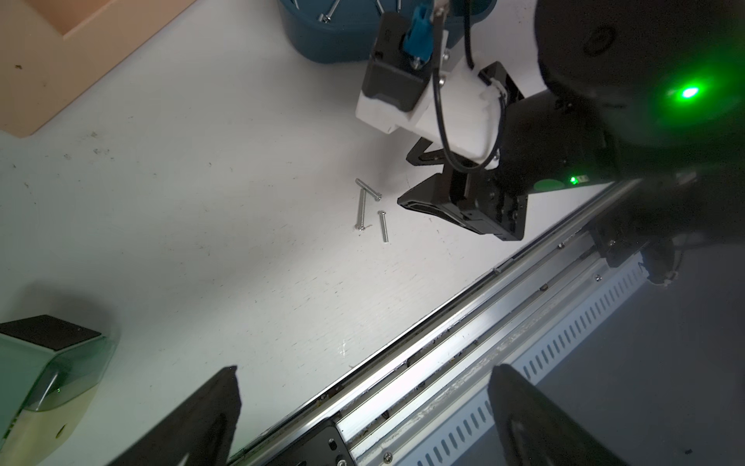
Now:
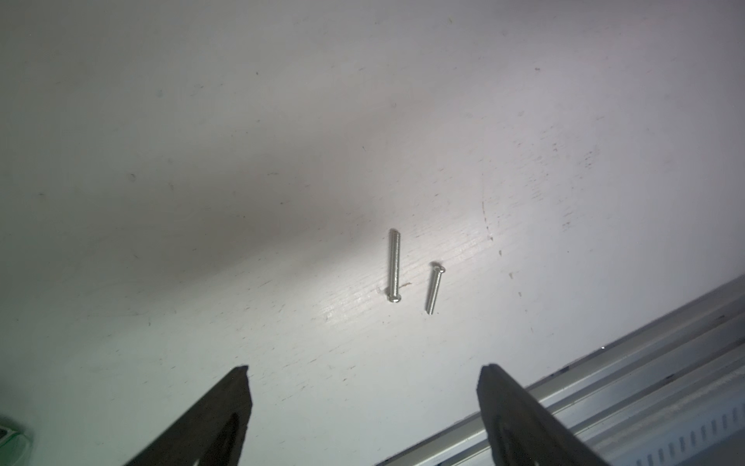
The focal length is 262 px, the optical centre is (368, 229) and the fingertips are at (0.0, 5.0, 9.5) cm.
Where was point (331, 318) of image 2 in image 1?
[324, 248]
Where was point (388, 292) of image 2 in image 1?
[358, 226]
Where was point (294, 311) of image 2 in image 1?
[301, 244]
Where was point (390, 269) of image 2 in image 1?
[359, 210]
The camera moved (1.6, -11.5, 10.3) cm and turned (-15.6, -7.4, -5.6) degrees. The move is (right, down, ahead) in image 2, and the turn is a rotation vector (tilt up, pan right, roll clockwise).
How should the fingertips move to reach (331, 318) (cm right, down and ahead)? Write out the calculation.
Same point in image 1: (324, 248)
Lens distortion: small
With the camera's turn undone = (324, 248) rotated by (15.6, 7.4, 5.6) degrees = (360, 173)
Disparity in y = 173 - 318 = -145 px
Pixels from centre = 173 - 229 = -56 px
Depth = (focal length * move down - pixels from centre * move ahead) / disparity = (262 * (-11.5) - (-56) * 10.3) / (-145) = (-3013 - (-576.8)) / (-145) = -2436.2 / (-145) = 16.8 cm
Right of the camera ~ -2.3 cm
Down from the camera ~ 5.3 cm
Offset = (right, down, depth) - fingertips = (-2.3, 5.3, 16.8) - (0.0, 5.0, 9.5) = (-2.3, 0.3, 7.3) cm
Would closing now pinch that exact spot? no
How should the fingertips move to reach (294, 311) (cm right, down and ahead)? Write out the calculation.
Same point in image 1: (301, 244)
Lens distortion: small
With the camera's turn undone = (301, 244) rotated by (15.6, 7.4, 5.6) degrees = (337, 167)
Disparity in y = 167 - 311 = -144 px
Pixels from centre = 167 - 229 = -62 px
Depth = (focal length * move down - pixels from centre * move ahead) / disparity = (262 * (-11.5) - (-62) * 10.3) / (-144) = (-3013 - (-638.6)) / (-144) = -2374.4 / (-144) = 16.5 cm
Right of the camera ~ -4.7 cm
Down from the camera ~ 4.8 cm
Offset = (right, down, depth) - fingertips = (-4.7, 4.8, 16.5) - (0.0, 5.0, 9.5) = (-4.7, -0.2, 7.0) cm
Would closing now pinch that exact spot? no
